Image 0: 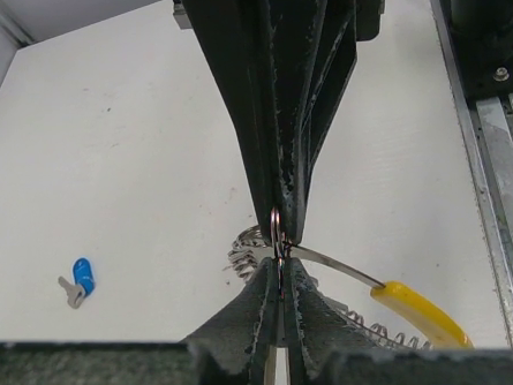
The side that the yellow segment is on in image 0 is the right.
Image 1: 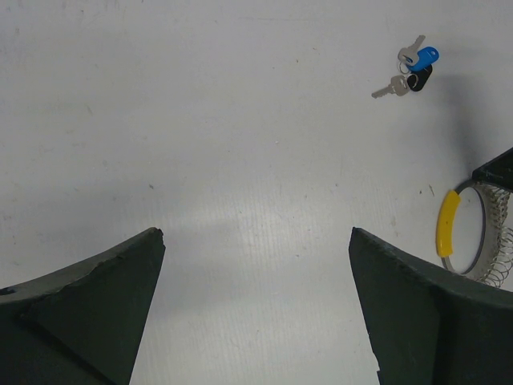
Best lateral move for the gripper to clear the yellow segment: left.
